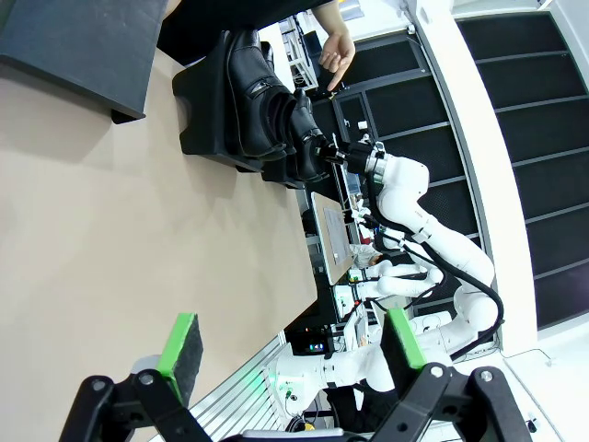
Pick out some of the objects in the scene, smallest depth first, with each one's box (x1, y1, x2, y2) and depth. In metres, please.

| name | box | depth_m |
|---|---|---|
| dark gray box | [0, 0, 167, 122] | 0.281 |
| black shoe stand | [172, 33, 263, 172] | 0.537 |
| black leather shoe | [226, 30, 295, 160] | 0.540 |
| black leather shoe | [290, 88, 325, 181] | 0.911 |

